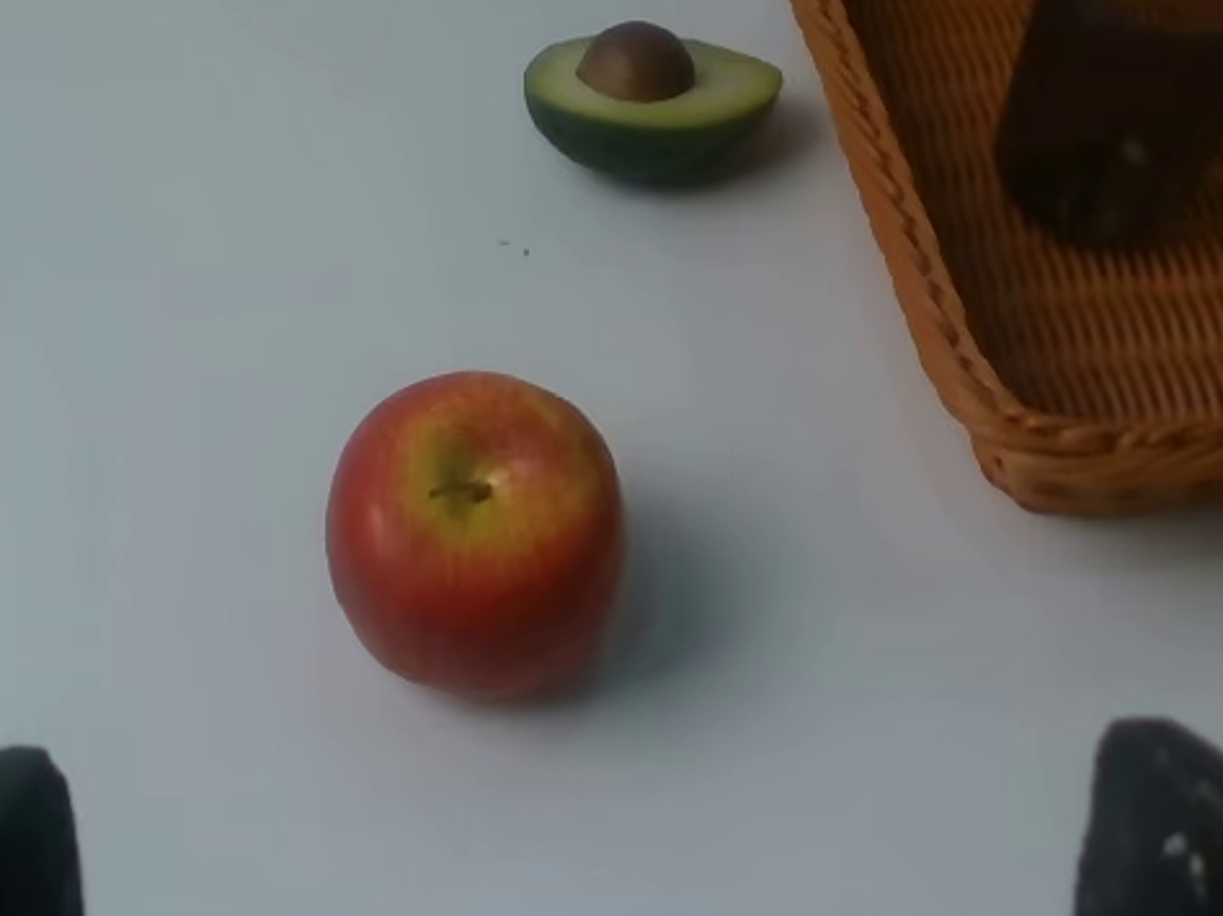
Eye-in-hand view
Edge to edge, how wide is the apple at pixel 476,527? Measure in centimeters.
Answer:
7.3 centimeters
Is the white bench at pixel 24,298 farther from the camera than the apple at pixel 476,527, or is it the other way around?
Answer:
The white bench
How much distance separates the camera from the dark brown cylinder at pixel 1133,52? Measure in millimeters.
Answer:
432 millimeters
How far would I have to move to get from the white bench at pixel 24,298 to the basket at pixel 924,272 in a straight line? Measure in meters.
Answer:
0.279 meters
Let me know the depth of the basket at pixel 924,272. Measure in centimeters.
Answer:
42.7 centimeters
